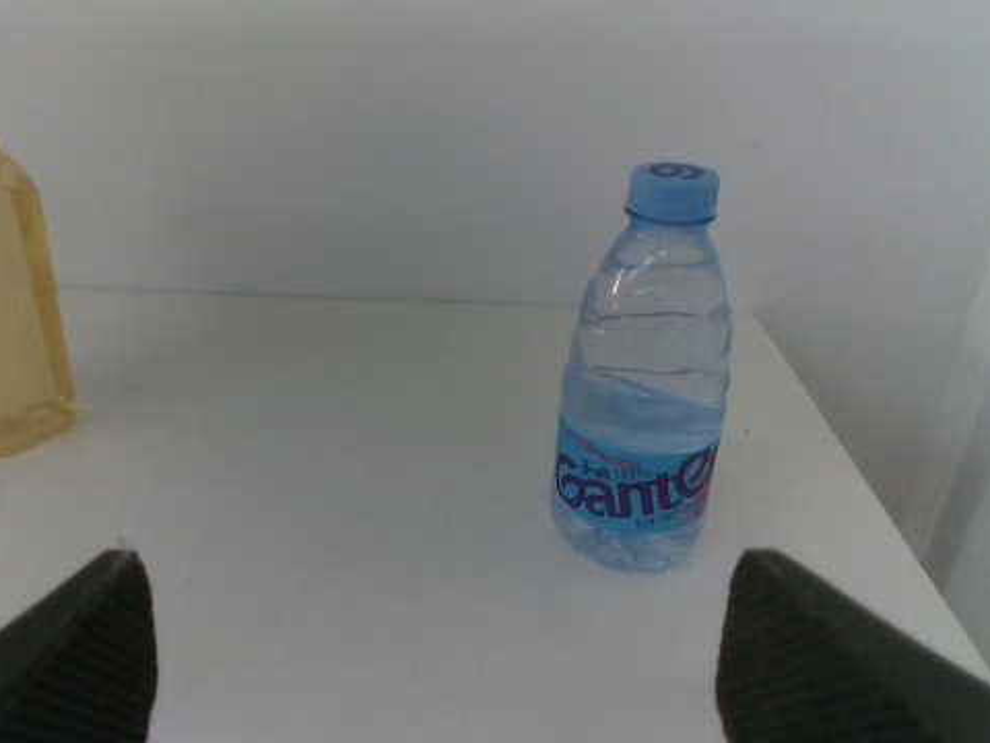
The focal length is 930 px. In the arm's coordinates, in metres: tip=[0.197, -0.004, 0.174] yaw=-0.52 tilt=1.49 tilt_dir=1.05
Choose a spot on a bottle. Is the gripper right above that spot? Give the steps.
Bottle: pixel (644, 391)
Going straight down, the gripper lands: below the image
Offset right in the image: about 0.091 m
Offset up in the image: about 0.226 m
Image right, in the arm's axes = (cos(yaw), sin(yaw)) = (cos(-0.52), sin(-0.52)) = (0.868, -0.497)
Image up, in the arm's axes = (-sin(yaw), cos(yaw)) = (0.497, 0.868)
Move = offset right * image right + offset up * image up = 0.091 * (0.868, -0.497) + 0.226 * (0.497, 0.868) = (0.191, 0.151) m
New position = tip + move = (0.197, -0.004) + (0.191, 0.151) = (0.388, 0.147) m
Distance to move = sqrt(0.191^2 + 0.151^2) = 0.243 m
Lined up (within 0.02 m)? 0.243 >= 0.02, so no
